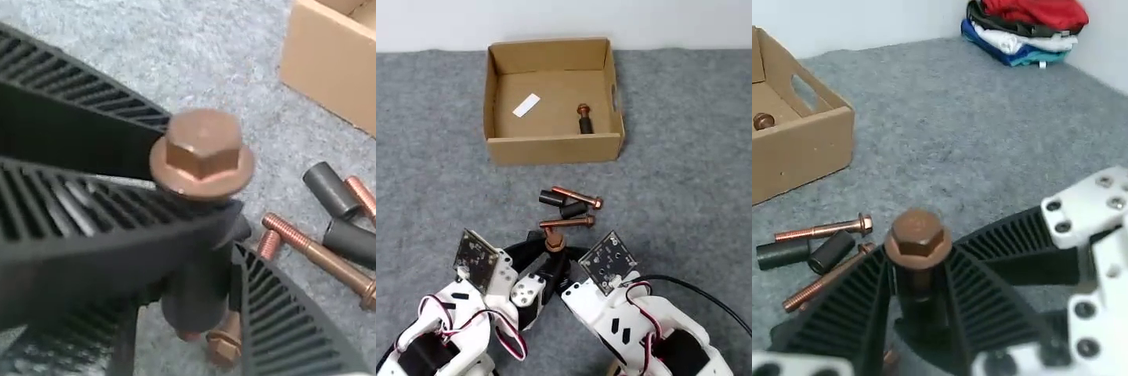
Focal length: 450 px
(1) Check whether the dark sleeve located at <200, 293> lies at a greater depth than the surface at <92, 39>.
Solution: No.
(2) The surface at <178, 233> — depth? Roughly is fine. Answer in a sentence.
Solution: That's 3 inches.
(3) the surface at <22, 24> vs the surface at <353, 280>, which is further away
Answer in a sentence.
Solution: That would be the surface at <22, 24>.
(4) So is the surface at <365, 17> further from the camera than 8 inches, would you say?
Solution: Yes.
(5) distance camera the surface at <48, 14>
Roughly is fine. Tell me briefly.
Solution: Maybe 14 inches.
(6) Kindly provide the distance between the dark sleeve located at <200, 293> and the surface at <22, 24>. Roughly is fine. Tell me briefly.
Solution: Approximately 12 inches.
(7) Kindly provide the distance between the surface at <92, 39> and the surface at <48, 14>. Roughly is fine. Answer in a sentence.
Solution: My estimate is 2 inches.
